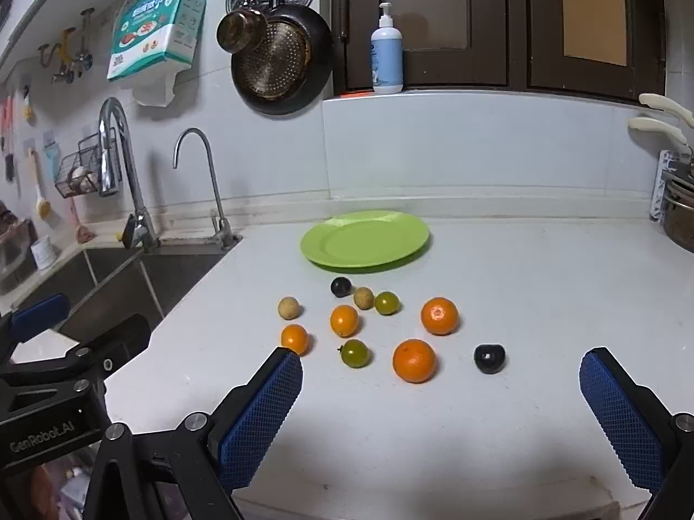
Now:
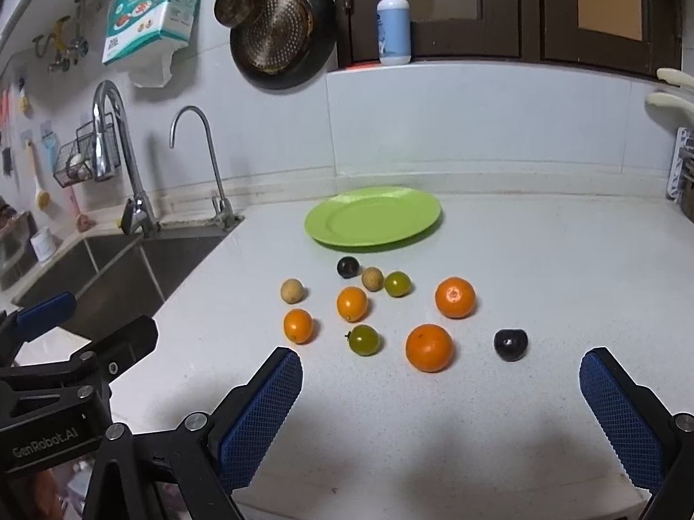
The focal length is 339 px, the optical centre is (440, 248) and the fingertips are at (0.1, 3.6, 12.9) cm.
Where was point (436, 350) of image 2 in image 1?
[421, 363]
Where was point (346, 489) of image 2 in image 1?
[337, 486]
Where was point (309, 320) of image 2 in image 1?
[304, 335]
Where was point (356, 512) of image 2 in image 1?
[347, 507]
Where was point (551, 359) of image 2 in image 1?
[526, 372]
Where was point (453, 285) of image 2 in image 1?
[438, 304]
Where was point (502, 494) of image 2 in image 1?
[481, 493]
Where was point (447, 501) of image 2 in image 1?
[430, 498]
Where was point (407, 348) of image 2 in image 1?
[394, 361]
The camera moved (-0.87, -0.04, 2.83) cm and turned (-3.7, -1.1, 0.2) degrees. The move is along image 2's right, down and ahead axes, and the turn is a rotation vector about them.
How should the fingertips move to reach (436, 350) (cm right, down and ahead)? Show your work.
Same point in image 1: (421, 363)
Lens distortion: too large to triangulate
Estimated depth ≈ 26.4 cm
Right of the camera ≈ -0.3 cm
Down from the camera ≈ 8.2 cm
Offset = (right, down, depth) − fingertips = (-0.3, 8.2, 26.4) − (0.1, 3.6, 12.9) = (-0.4, 4.6, 13.5) cm
Between the fingers? no
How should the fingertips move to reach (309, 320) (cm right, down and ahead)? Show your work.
Same point in image 1: (304, 335)
Lens distortion: small
Corrected for the turn = (304, 335) rotated by (3.7, 1.1, -0.2) degrees = (314, 312)
Disparity in y = 312 − 320 = -8 px, too small to triangulate
Estimated depth ≈ 30.7 cm
Right of the camera ≈ -12.8 cm
Down from the camera ≈ 7.0 cm
Offset = (right, down, depth) − fingertips = (-12.8, 7.0, 30.7) − (0.1, 3.6, 12.9) = (-12.9, 3.4, 17.8) cm
Between the fingers? no
